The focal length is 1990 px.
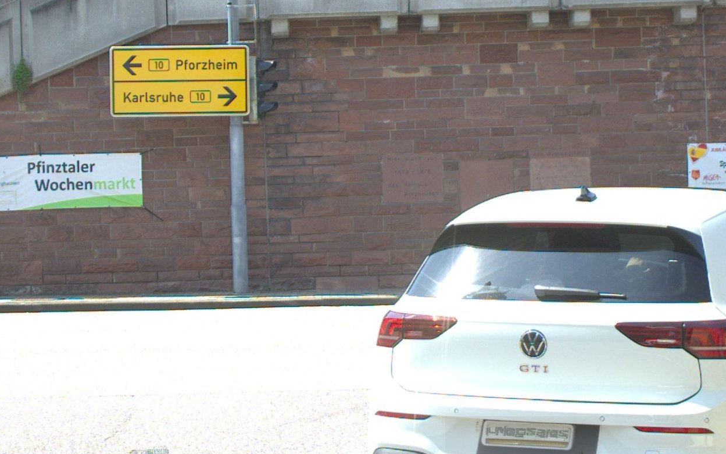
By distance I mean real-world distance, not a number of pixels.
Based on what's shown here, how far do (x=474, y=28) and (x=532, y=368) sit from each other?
22033 mm

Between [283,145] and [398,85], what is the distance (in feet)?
6.35

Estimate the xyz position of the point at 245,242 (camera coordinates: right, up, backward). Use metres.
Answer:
(-1.74, -0.23, -29.39)

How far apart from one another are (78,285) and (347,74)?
506cm

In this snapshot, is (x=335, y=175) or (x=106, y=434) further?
(x=335, y=175)

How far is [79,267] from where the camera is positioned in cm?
2922

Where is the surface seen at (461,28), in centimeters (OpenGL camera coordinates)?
(146, 293, -2959)

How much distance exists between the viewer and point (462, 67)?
2956 centimetres

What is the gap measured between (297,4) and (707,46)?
612 cm

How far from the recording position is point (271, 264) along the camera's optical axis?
29.4 metres

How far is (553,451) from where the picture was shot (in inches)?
305

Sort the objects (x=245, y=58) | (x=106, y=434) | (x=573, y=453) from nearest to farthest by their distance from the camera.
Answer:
(x=573, y=453), (x=106, y=434), (x=245, y=58)

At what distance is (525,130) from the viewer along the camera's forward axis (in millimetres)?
29615

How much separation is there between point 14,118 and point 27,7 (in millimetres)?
1646

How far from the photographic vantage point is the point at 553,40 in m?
29.6

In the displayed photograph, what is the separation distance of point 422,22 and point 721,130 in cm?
471

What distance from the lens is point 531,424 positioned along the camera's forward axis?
25.5 feet

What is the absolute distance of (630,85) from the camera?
97.2ft

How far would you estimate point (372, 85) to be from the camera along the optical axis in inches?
1163

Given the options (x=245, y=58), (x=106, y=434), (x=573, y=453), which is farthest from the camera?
(x=245, y=58)

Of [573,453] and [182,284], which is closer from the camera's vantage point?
[573,453]

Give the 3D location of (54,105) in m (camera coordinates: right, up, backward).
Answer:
(-4.57, 1.79, -29.38)

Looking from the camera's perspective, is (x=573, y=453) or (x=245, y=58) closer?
(x=573, y=453)
